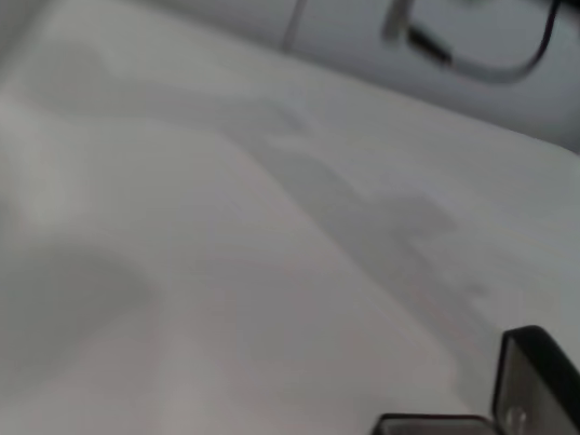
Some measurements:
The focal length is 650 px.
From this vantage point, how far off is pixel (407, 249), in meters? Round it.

The camera sees pixel (407, 249) at a depth of 0.49m.

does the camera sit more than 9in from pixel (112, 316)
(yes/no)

yes

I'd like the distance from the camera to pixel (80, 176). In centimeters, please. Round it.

The camera is separated from pixel (80, 176) by 41cm.

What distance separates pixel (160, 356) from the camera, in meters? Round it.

From the viewpoint of this photo, pixel (160, 356) is 0.32m away.

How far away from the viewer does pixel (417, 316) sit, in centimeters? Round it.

Seen from the camera, pixel (417, 316) lies at a depth of 42cm.

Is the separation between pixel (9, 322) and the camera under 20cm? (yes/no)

no

